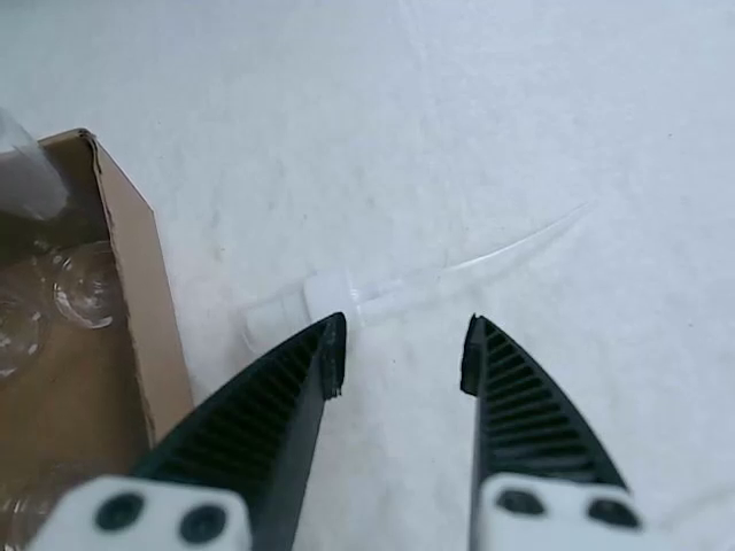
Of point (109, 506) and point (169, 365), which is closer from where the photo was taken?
point (109, 506)

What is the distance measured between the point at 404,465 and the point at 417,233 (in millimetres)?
93

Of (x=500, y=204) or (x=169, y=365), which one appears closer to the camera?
(x=169, y=365)

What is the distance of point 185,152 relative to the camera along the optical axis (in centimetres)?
24.5

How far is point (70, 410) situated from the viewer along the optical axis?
188mm

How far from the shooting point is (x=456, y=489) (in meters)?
0.17

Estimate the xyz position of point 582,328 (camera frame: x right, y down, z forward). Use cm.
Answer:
(7.7, 2.0, 19.8)

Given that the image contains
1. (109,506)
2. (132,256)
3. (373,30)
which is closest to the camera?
(109,506)

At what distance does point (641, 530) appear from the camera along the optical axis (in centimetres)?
7.4

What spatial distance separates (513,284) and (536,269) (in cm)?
1.2

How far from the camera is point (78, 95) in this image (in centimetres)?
26.6

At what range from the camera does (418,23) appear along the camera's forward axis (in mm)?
280

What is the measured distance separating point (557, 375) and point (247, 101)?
0.632ft

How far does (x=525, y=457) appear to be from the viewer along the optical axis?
9.0 centimetres

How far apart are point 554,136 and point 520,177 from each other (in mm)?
30

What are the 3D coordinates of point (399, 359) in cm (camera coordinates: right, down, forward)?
(0.7, 3.2, 19.5)

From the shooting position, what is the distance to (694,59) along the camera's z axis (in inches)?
10.29

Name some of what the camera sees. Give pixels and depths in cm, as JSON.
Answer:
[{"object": "box", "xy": [126, 253], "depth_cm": 16.7}]
